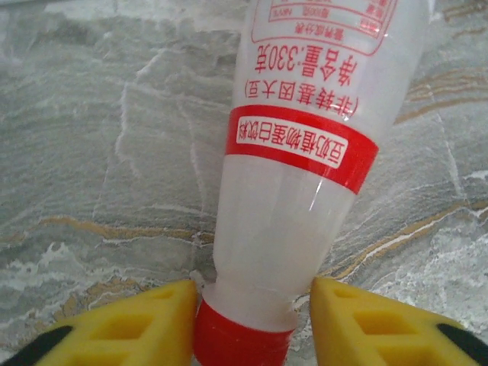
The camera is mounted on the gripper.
Left or right: which way must the jaws travel to line up with the milky bottle @ (306, 191)?
=> Right
Gripper vs the milky bottle @ (306, 191) in the camera picture: move up or move down to point straight at it?
=> Up
